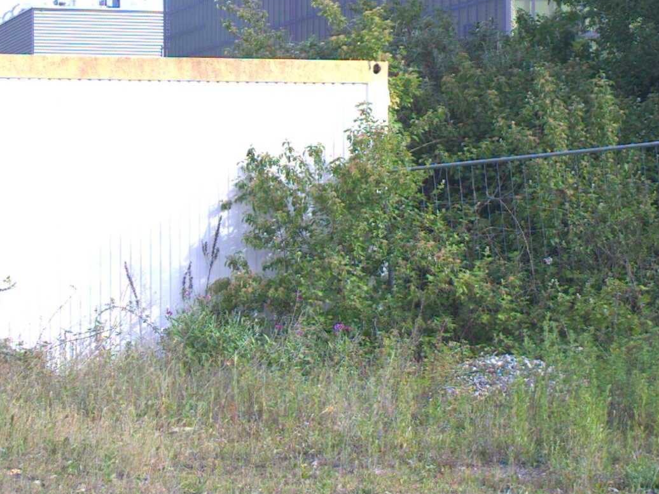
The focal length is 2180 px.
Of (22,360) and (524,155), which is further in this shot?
(524,155)

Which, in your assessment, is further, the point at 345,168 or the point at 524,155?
the point at 524,155

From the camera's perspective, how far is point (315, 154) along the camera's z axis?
58.7 ft

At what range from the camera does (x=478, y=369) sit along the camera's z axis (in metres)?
16.1

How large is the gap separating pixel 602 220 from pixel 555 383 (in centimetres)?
306

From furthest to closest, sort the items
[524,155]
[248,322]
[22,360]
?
[524,155] > [248,322] > [22,360]

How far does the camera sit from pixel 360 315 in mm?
17619

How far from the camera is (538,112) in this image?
19.6 metres

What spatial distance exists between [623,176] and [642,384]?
378cm

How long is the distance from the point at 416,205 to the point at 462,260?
145 centimetres

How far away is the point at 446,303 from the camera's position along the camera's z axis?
1710cm

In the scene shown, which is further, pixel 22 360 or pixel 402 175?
pixel 402 175

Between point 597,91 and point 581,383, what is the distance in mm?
5256

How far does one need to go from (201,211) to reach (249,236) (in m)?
0.45

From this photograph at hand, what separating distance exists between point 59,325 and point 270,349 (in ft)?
6.94

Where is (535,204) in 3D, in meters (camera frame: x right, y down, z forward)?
(1.71, -0.35, 18.26)

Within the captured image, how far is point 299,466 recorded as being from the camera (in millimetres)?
13087

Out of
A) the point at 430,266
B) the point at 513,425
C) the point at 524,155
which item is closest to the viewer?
the point at 513,425

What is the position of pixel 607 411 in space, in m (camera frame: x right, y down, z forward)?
(1.63, 0.96, 12.92)

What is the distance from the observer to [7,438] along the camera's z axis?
14.0m

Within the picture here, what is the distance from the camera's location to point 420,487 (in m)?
11.8

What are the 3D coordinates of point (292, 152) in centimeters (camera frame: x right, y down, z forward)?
(-30, -78, 1803)

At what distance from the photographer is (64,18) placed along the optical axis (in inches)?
2944
